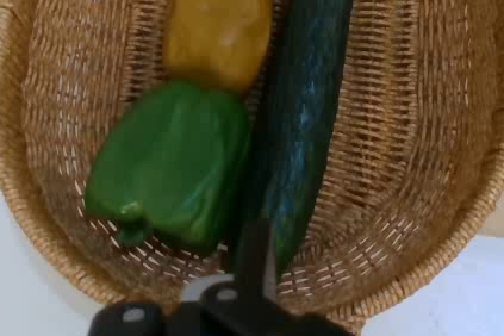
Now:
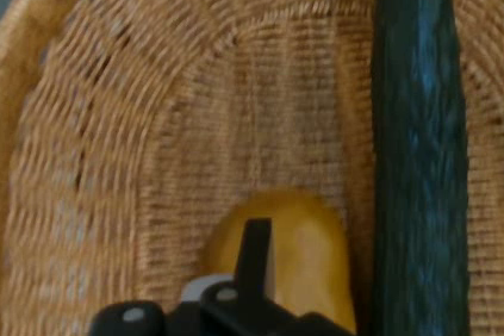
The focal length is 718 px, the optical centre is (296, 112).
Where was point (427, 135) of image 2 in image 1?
out of view
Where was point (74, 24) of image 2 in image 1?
out of view
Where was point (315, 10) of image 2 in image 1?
out of view
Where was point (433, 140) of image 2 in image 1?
out of view
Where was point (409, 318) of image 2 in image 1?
[306, 16]
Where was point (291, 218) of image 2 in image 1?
out of view
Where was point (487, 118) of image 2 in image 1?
out of view
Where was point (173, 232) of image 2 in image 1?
out of view
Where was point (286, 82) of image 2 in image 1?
out of view
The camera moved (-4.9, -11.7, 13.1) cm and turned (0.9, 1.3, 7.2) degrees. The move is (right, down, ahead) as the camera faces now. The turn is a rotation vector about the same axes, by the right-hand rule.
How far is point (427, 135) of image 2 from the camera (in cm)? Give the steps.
Match in image 1: out of view, so can't triangulate
Depth by eye ≈ 26.4 cm
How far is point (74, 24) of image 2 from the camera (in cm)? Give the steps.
Match in image 1: out of view, so can't triangulate
Depth by eye ≈ 30.3 cm
